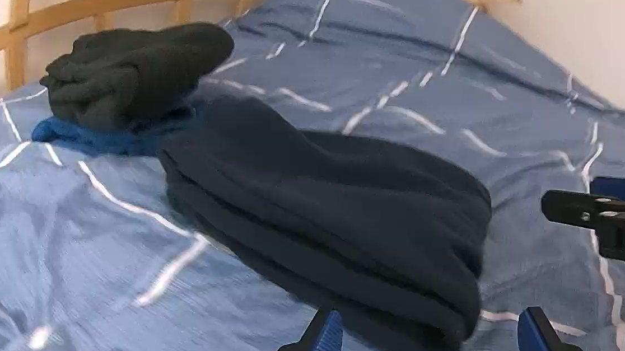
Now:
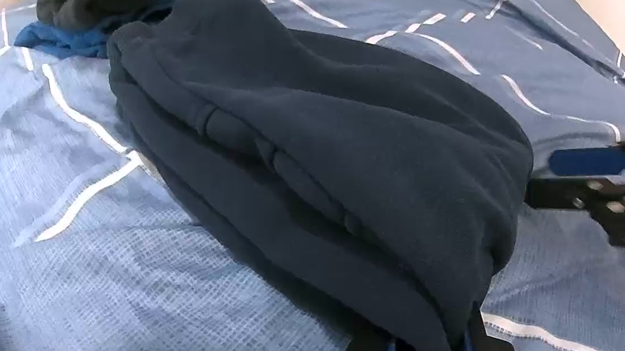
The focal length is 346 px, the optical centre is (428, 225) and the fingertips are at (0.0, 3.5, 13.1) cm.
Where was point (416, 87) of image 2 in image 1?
[399, 166]
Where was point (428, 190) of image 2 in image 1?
[423, 243]
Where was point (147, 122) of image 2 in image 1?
[213, 213]
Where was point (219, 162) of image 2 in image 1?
[282, 239]
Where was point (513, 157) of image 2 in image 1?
[472, 207]
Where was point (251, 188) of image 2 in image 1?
[310, 254]
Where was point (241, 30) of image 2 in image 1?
[265, 136]
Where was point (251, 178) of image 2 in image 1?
[307, 248]
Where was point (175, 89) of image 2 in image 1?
[240, 190]
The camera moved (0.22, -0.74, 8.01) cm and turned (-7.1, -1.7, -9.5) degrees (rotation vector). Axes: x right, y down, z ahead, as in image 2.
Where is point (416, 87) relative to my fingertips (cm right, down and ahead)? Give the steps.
In image 1: (399, 166)
Lens distortion: too large to triangulate
Depth ≈ 15.5 cm
Right of the camera ≈ -0.6 cm
Down from the camera ≈ -6.6 cm
From the fingertips = (right, down, depth) - fingertips = (-0.6, -6.6, 15.5) - (0.0, 3.5, 13.1) = (-0.6, -10.1, 2.4) cm
Between the fingers? no
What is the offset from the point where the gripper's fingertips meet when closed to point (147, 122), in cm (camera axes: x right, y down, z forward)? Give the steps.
In image 1: (213, 213)
Lens distortion: too large to triangulate
Depth ≈ 11.8 cm
Right of the camera ≈ -13.4 cm
Down from the camera ≈ -4.9 cm
From the fingertips = (right, down, depth) - fingertips = (-13.4, -4.9, 11.8) - (0.0, 3.5, 13.1) = (-13.4, -8.4, -1.3) cm
Between the fingers? no
